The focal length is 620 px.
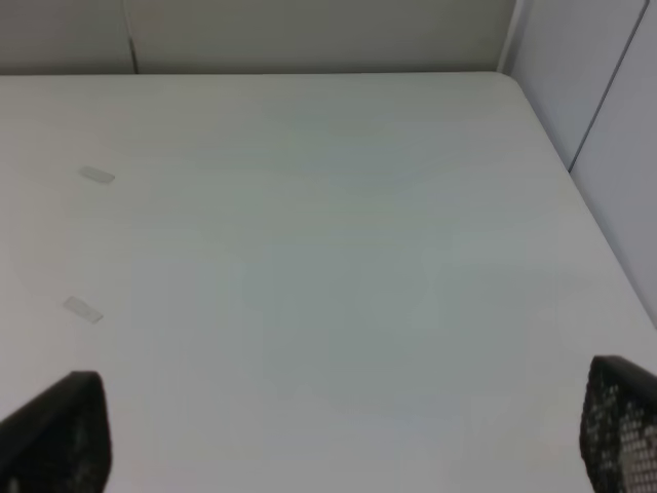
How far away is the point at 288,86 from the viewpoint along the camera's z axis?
65.5 cm

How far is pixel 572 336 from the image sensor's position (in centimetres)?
45.5

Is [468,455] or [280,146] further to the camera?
[280,146]

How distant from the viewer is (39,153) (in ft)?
1.815

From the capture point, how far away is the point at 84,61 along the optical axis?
0.649m

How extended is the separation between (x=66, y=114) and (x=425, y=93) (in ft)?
1.175

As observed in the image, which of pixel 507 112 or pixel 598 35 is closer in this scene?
pixel 598 35

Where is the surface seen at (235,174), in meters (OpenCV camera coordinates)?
(-0.086, -0.064, 0.555)

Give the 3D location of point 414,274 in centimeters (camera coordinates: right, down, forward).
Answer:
(6.4, 2.2, 48.7)

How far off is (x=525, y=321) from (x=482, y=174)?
16.9cm

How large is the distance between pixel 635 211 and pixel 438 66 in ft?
0.977

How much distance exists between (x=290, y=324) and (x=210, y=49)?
34.9 cm

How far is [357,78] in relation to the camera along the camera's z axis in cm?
67.4

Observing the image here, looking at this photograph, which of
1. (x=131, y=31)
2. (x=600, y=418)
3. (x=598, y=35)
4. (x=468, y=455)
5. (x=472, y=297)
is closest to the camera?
(x=600, y=418)

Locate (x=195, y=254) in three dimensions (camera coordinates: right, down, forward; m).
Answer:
(-0.107, 0.006, 0.487)

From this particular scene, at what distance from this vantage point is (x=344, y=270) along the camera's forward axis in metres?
0.486

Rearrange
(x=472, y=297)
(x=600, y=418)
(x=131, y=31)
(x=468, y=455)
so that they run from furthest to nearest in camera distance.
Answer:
(x=131, y=31)
(x=472, y=297)
(x=468, y=455)
(x=600, y=418)

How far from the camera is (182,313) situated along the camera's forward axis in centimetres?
44.7

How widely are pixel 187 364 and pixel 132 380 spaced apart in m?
0.035

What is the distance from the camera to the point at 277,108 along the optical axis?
2.061 feet

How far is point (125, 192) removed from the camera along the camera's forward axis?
0.528 m

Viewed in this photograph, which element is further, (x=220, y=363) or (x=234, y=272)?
(x=234, y=272)

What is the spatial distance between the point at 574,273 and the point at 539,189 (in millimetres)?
101
